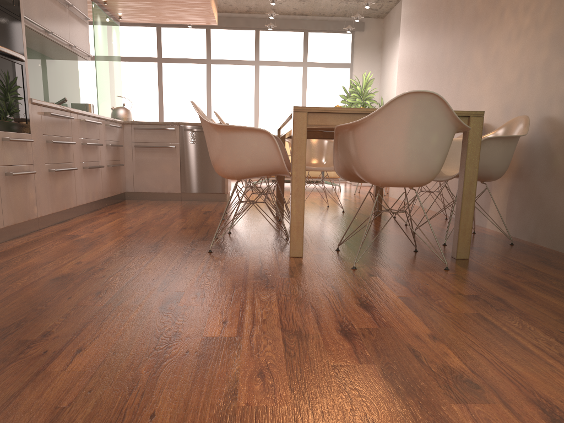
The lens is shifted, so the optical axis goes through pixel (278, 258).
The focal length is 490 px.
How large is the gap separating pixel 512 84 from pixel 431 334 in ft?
9.46

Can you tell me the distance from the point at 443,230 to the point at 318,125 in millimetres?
1738

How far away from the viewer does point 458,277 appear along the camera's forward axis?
234 centimetres

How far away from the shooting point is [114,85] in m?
7.70

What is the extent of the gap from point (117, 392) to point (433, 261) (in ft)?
6.58

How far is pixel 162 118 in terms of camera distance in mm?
10434

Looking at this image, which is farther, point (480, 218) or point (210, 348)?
point (480, 218)

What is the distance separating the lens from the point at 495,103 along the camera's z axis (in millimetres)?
3914

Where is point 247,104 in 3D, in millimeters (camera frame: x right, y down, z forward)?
(-674, -3320, 10457)

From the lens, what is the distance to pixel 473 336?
1.57m

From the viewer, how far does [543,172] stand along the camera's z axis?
3.24 m

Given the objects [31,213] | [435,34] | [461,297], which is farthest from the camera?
[435,34]

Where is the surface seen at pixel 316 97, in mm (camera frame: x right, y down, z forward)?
(833, -3483, 10483)

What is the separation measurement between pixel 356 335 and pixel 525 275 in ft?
4.28

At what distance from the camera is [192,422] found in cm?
104

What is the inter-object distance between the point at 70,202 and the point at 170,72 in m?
7.17

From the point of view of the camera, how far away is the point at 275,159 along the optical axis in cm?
271

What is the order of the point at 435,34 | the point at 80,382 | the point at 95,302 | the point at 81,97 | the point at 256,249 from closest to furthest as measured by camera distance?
the point at 80,382 < the point at 95,302 < the point at 256,249 < the point at 435,34 < the point at 81,97

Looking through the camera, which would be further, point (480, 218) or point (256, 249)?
point (480, 218)

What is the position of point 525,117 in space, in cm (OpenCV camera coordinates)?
(166, -95, 327)

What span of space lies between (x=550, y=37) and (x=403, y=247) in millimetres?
1694

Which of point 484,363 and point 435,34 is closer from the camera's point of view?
point 484,363

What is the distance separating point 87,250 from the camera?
109 inches
